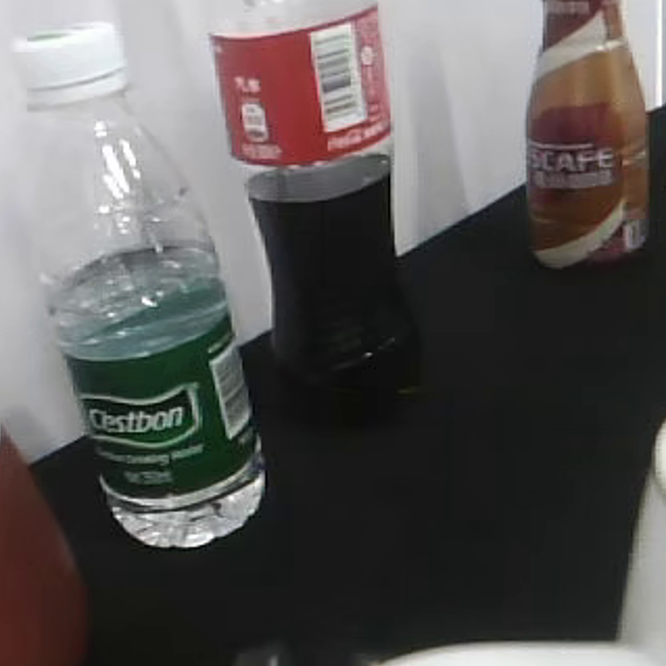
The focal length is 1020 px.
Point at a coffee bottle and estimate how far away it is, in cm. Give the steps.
Location: (589, 111)
Edge pixels: (527, 126), (646, 126)
Span in pixels = 646 - 527 = 119 px
Physical span ≈ 5.2 cm
Distance from the camera = focal length · physical span / span in pixels = 1020 · 5.2 / 119 = 44.6 cm
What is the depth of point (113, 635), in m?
0.311
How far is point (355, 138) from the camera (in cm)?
33.3
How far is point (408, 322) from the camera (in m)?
0.398
